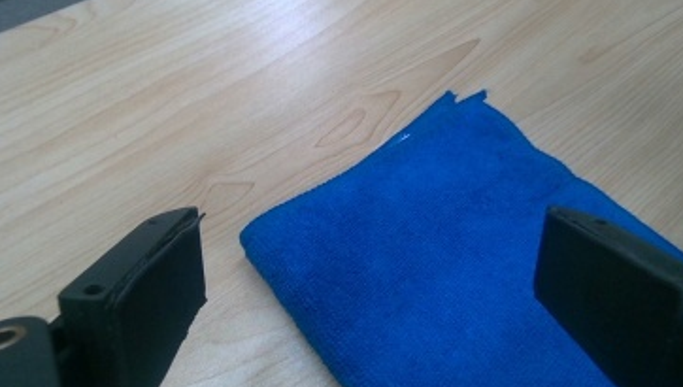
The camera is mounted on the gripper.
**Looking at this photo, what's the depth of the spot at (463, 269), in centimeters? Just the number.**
18

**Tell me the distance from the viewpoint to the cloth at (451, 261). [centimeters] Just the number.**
18

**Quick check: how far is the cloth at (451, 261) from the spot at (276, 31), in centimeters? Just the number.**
18

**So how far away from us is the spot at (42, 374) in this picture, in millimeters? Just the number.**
52

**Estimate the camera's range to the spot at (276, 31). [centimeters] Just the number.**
26

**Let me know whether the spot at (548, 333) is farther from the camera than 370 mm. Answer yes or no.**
No.

